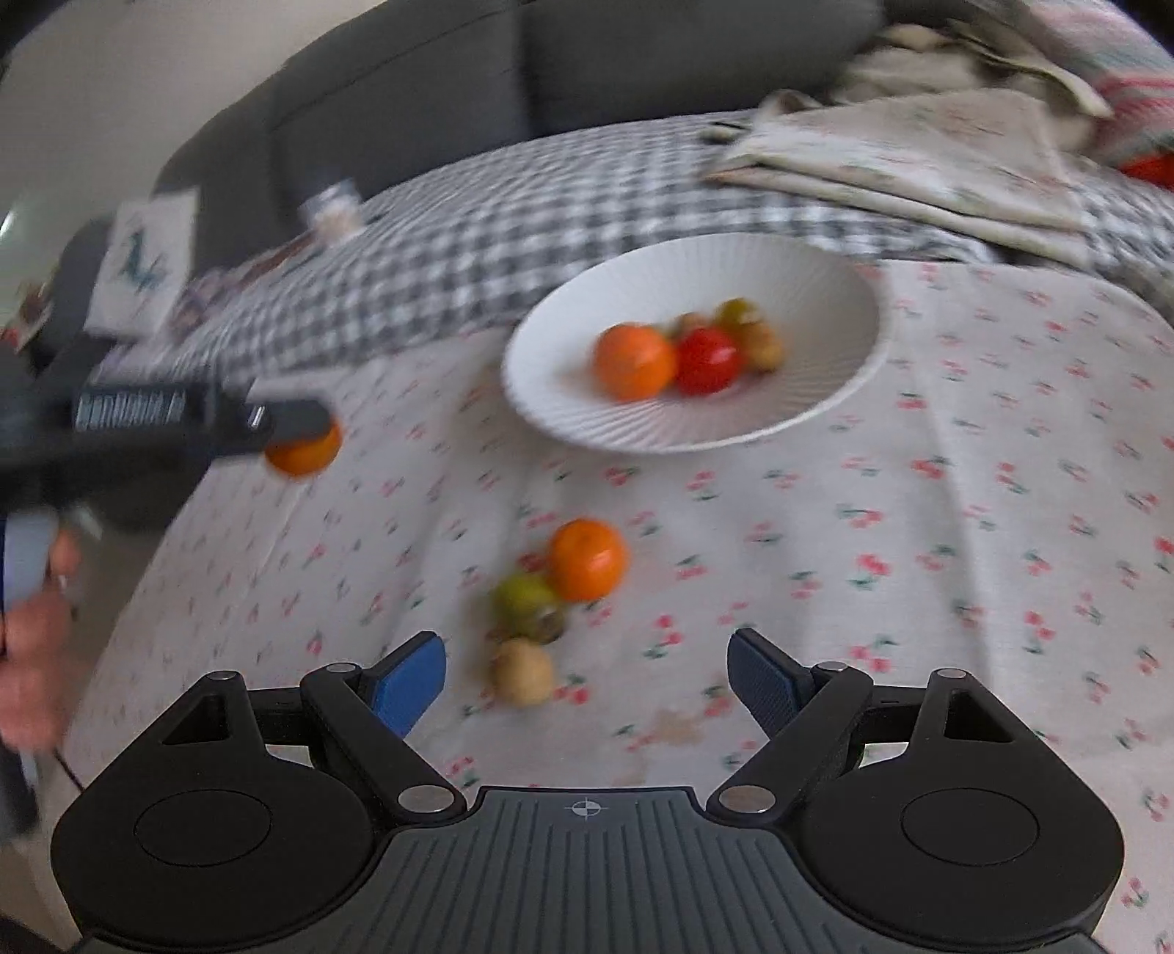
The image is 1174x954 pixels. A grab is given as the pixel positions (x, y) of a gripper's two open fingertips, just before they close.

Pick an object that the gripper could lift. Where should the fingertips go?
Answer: [[488, 574], [604, 645]]

